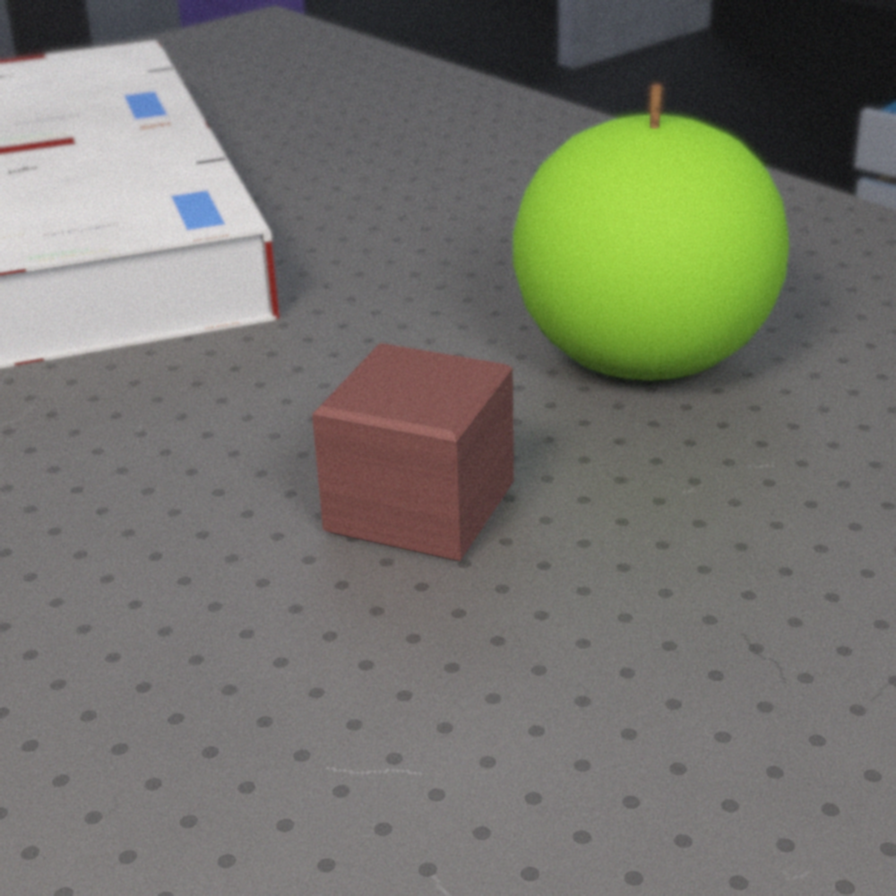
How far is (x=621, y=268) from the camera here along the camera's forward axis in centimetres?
33.8

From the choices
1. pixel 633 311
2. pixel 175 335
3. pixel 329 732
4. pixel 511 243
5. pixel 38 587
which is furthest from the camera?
pixel 511 243

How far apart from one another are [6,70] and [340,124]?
0.400ft

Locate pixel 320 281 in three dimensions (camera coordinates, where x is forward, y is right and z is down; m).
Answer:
(0.432, -0.038, -0.049)

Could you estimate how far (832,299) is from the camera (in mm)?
412

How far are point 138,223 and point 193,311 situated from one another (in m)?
0.029

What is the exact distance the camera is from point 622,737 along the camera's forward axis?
26.5cm

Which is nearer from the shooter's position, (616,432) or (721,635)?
(721,635)

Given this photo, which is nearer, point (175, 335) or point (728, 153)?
point (728, 153)

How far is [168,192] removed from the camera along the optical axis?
1.388ft

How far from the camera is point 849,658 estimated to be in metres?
0.282

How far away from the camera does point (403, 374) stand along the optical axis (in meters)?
0.316

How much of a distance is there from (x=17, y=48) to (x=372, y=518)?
2221mm

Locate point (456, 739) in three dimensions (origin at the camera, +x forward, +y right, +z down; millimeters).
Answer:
(266, 2, 53)

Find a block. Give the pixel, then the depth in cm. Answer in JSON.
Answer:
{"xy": [416, 450], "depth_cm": 29.9}

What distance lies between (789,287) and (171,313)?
17.6 centimetres

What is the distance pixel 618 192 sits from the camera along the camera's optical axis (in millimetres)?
339

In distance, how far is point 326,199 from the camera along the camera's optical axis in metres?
0.487
